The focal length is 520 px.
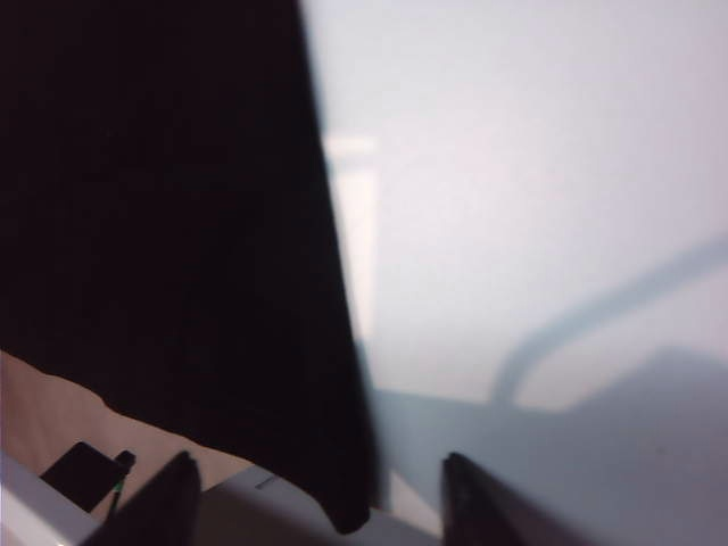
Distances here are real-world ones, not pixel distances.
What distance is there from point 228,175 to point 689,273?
0.10 metres

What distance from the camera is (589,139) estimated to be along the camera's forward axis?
7.8 centimetres

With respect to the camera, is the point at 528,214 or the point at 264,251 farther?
the point at 264,251

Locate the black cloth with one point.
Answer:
(160, 205)

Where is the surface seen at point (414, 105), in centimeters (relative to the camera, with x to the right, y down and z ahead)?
(0.8, -3.0, 9.5)

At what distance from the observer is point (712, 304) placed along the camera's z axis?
0.253 ft

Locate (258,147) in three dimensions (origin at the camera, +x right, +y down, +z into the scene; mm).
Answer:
(-25, -28, 115)

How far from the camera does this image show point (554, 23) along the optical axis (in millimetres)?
77

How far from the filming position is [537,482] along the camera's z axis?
0.336 feet

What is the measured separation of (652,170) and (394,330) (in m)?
0.06

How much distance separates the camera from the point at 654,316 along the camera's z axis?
82 millimetres

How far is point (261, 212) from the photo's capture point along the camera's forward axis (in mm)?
120

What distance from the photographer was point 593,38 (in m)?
0.07

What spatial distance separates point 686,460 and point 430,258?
5.5 centimetres

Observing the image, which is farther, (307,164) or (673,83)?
(307,164)

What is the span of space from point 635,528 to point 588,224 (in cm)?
5.6

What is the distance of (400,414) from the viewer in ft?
0.39
